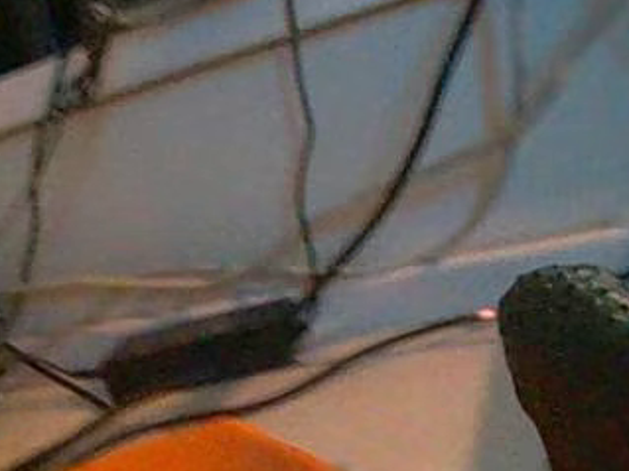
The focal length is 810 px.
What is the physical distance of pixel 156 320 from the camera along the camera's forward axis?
564 millimetres

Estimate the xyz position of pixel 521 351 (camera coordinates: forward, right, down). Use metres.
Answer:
(0.103, 0.025, 0.014)

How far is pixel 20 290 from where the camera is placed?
23.25 inches

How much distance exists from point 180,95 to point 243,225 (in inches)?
3.74

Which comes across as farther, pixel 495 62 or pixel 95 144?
pixel 95 144

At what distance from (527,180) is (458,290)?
0.077 m

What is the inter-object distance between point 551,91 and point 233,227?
20.9 centimetres

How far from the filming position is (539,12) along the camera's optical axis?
1.473 ft

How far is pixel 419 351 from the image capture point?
474 mm

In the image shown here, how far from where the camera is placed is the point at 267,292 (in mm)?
537

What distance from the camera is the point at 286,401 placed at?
1.494ft

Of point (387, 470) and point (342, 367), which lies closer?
point (387, 470)

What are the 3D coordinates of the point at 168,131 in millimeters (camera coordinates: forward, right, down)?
(527, -97, -70)

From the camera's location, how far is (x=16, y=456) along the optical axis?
0.475 meters

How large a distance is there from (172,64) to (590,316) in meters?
0.454

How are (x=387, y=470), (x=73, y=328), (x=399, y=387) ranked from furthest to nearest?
(x=73, y=328)
(x=399, y=387)
(x=387, y=470)

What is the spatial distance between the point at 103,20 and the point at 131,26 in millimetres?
38

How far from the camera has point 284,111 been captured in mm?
502

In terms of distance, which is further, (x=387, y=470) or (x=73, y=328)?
(x=73, y=328)

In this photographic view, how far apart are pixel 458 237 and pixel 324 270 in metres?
0.085

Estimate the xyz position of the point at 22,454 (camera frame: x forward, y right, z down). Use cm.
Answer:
(47.6, -18.1, 13.7)

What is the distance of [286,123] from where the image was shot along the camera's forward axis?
1.652 ft

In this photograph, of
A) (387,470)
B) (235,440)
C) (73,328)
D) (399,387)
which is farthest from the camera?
(73,328)
